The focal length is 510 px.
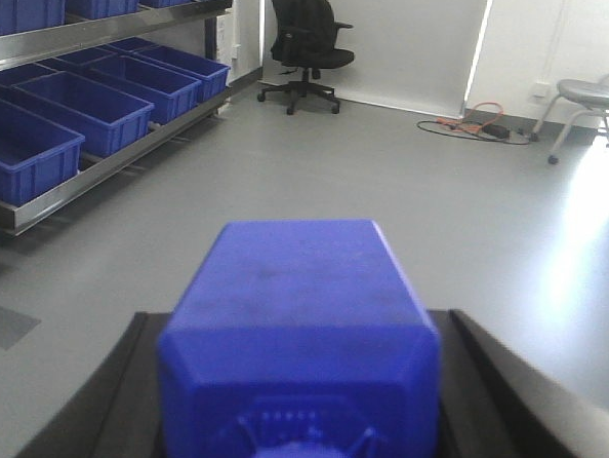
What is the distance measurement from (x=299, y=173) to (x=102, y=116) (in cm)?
99.5

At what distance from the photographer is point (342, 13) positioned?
12.113 ft

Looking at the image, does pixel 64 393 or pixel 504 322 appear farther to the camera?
pixel 504 322

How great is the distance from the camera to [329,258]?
0.331 feet

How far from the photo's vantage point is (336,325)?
0.250 ft

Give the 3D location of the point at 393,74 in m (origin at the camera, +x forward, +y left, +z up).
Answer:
(3.750, -0.661, 1.152)

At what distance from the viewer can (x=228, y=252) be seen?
0.340ft

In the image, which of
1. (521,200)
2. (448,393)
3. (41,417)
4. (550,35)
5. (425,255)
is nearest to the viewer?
(448,393)

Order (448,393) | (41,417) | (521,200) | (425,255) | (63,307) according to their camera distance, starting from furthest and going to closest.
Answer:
(521,200), (425,255), (63,307), (41,417), (448,393)

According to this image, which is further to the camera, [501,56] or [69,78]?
[501,56]

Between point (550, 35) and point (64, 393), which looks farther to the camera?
point (550, 35)

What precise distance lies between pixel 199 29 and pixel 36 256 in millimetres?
1814

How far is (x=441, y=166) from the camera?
9.593 ft

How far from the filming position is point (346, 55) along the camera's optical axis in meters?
3.544

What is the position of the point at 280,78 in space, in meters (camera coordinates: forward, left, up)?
(4.000, 0.191, 1.200)

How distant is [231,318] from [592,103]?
3557 millimetres

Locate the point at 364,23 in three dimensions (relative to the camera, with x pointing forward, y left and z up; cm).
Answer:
(367.0, -43.9, 150.7)

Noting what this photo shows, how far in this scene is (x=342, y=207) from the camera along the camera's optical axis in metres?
2.364

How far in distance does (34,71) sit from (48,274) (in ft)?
3.275

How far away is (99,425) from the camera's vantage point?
0.249ft

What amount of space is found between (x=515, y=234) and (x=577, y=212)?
498 millimetres

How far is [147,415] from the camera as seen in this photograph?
79 mm

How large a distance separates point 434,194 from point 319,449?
2.609 metres
